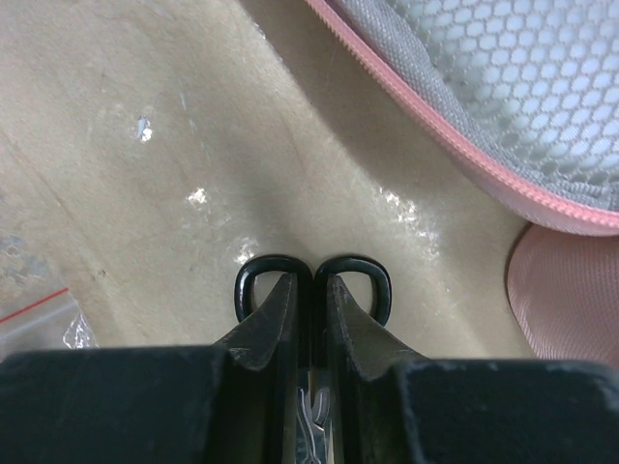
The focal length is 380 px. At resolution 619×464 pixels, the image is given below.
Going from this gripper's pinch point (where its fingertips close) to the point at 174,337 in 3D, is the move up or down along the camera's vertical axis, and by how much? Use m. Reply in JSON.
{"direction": "down", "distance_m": 0.024}

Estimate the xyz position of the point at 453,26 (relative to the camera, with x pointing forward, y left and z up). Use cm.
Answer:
(8.5, -3.1, 4.8)

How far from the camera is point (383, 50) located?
3.38 inches

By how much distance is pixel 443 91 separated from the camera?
8.4 cm

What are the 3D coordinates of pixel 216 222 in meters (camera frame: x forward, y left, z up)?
(0.150, 0.040, 0.006)

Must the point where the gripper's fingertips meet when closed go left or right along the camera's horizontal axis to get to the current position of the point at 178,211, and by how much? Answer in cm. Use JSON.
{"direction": "left", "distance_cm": 5.3}

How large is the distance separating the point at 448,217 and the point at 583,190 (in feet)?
0.234

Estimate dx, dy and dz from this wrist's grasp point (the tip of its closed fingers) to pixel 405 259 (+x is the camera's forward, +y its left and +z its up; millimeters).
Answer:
(4, -37, 9)

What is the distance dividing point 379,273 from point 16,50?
16.0cm

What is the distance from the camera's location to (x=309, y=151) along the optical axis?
5.79 inches

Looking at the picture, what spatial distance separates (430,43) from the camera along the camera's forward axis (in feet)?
0.286

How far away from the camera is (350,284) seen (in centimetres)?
15.5

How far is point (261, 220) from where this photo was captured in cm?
15.1

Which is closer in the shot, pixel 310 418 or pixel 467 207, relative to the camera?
pixel 310 418

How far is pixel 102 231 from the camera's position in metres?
0.150

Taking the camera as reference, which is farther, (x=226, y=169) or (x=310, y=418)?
(x=226, y=169)

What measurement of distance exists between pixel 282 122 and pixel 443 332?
0.107m

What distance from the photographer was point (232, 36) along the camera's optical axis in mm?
140

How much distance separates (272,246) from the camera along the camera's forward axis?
0.152 meters

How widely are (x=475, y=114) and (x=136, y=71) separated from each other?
4.83 inches

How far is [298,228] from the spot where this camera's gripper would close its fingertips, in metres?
0.023

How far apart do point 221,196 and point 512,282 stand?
4.70 inches

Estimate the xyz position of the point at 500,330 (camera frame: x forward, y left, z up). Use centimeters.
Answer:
(15.9, -7.7, -3.9)

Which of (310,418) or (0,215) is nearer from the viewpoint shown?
(310,418)

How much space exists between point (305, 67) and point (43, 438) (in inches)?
5.49
